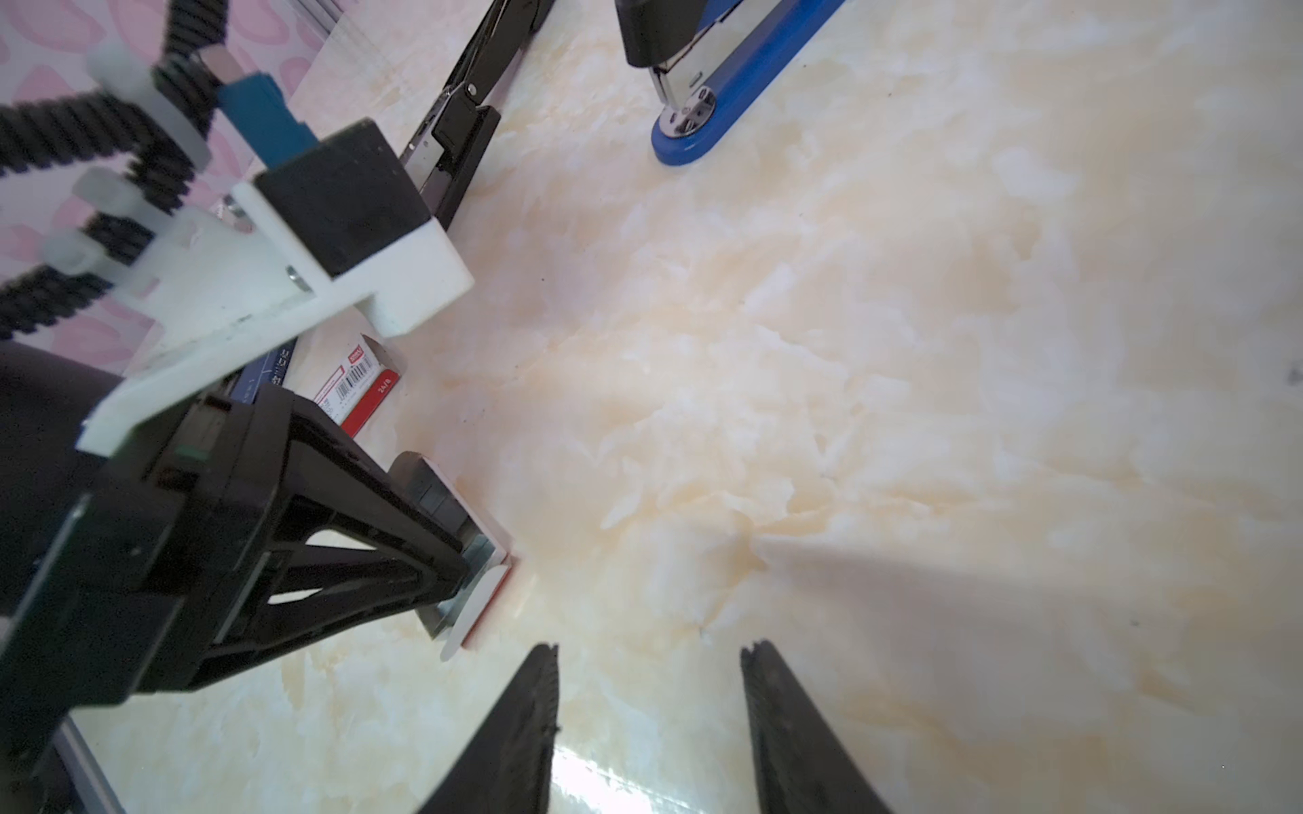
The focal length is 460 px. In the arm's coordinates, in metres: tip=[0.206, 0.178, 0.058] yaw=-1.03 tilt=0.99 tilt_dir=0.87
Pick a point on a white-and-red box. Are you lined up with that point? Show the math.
White-and-red box: pixel (364, 377)
Spot straight below the gripper: (720, 658)
Offset right in the picture ≈ -0.190 m
Offset up in the picture ≈ 0.129 m
Picture right, in the arm's axes = (cos(yaw), sin(yaw)) = (cos(-1.03), sin(-1.03)) = (0.515, -0.857)
Picture up, in the arm's axes = (-sin(yaw), cos(yaw)) = (0.857, 0.515)
Move = offset right × picture right + offset up × picture up = -0.190 × (0.515, -0.857) + 0.129 × (0.857, 0.515) = (0.013, 0.229) m
Target = tip + move = (0.206, 0.178) + (0.013, 0.229) = (0.219, 0.407) m
Distance to move = √(0.013² + 0.229²) = 0.229 m
Lined up (within 0.02 m)? 0.229 ≥ 0.02, so no
